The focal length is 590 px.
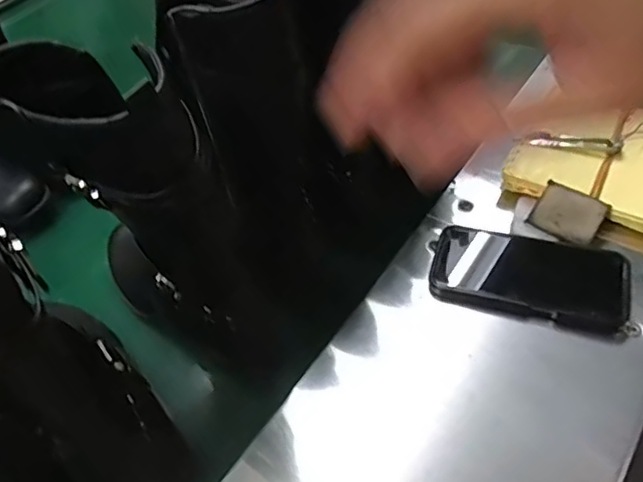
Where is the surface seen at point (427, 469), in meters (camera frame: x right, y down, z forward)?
(0.143, 0.309, 0.793)

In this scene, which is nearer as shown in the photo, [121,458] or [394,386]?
[121,458]

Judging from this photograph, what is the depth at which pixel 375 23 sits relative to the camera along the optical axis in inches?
7.03

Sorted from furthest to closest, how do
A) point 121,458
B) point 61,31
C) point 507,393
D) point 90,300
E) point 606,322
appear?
point 61,31, point 507,393, point 90,300, point 606,322, point 121,458

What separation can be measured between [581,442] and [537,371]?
4.02 inches

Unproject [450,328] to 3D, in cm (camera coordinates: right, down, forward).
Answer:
(16.4, 11.1, 74.2)

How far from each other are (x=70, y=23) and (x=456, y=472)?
1015 millimetres

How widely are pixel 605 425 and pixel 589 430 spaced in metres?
0.02

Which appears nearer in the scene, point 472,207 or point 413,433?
point 472,207

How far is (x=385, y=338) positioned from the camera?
2.492ft

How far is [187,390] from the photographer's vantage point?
1.806 feet

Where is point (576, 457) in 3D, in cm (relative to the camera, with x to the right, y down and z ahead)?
(31.9, 27.1, 73.3)

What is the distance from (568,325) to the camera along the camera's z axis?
1.648ft

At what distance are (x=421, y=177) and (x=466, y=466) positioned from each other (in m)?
0.69

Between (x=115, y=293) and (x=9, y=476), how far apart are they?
0.25 metres

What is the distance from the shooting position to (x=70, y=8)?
3.562 ft

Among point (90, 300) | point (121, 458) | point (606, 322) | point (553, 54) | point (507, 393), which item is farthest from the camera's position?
point (507, 393)

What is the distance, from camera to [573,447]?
73.0cm

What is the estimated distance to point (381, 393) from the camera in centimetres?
77.5

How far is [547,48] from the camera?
0.17 metres

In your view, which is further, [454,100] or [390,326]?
[390,326]

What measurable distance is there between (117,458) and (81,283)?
0.857 feet

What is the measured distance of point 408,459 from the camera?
0.79 metres
